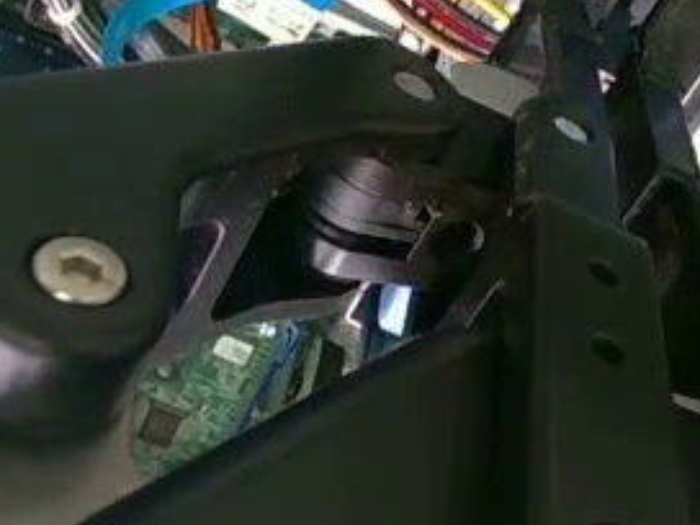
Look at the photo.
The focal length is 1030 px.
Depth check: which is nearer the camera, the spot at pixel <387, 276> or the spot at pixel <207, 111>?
The nearer one is the spot at pixel <207, 111>.
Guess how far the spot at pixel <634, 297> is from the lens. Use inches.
It's roughly 3 inches from the lens.
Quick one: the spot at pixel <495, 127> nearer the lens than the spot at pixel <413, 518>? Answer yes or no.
No.
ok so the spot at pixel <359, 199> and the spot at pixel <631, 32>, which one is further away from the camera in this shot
My answer is the spot at pixel <631, 32>.
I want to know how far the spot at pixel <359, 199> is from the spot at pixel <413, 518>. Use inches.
Somewhere around 2 inches.
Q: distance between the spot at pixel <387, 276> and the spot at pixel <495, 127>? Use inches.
About 1 inch apart.
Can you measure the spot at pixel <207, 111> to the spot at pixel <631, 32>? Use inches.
About 3 inches, straight-line.
